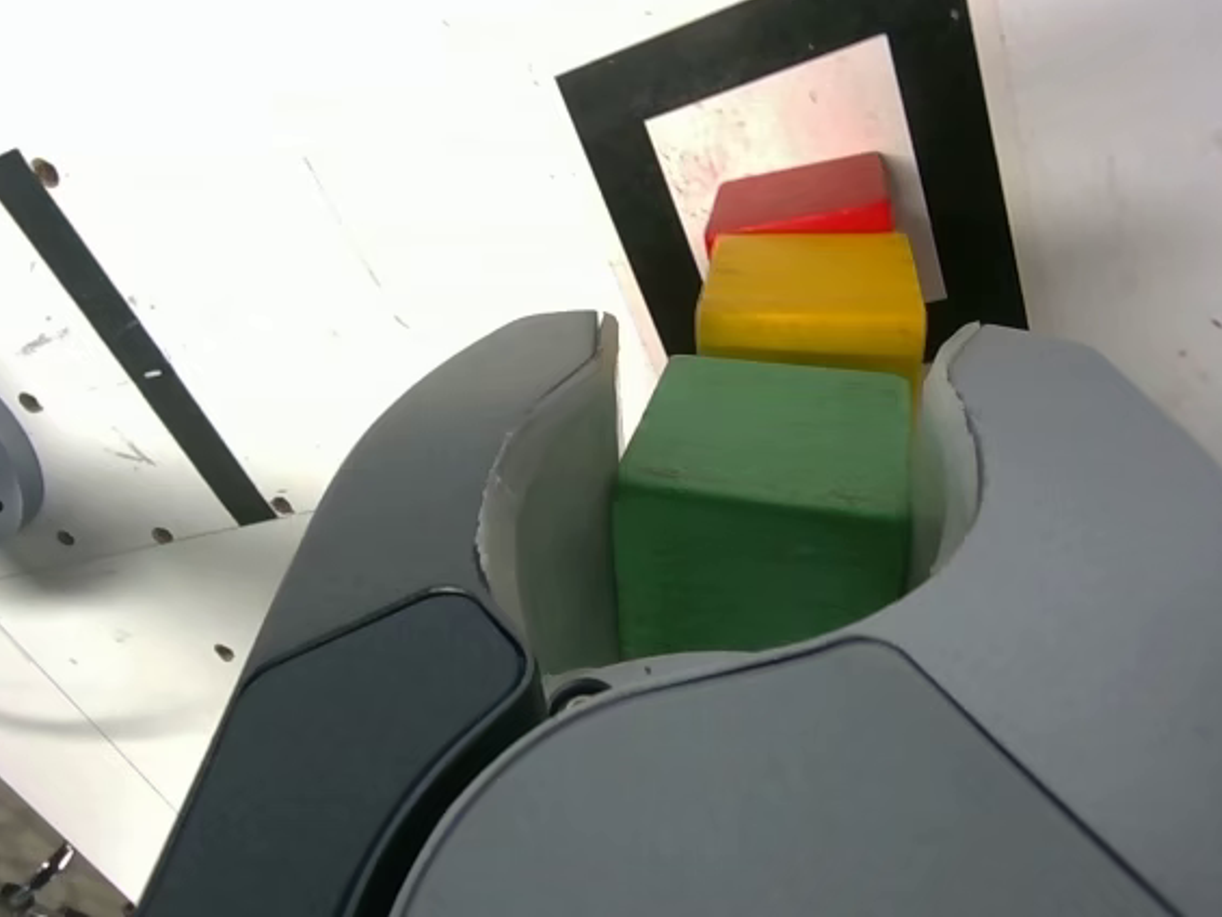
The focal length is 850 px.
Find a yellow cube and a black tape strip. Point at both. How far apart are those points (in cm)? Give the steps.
Yellow cube: at (788, 299), depth ≈ 15.8 cm
Black tape strip: at (48, 230), depth ≈ 27.4 cm
Gap across the image ≈ 22.0 cm
Depth gap = 27.4 - 15.8 = 11.6 cm
Straight-line distance = sqrt(gap across the image^2 + depth gap^2) = sqrt(22.0^2 + 11.6^2) = 24.9 cm
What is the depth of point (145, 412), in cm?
30.7
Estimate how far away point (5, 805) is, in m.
2.10
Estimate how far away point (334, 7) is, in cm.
21.8
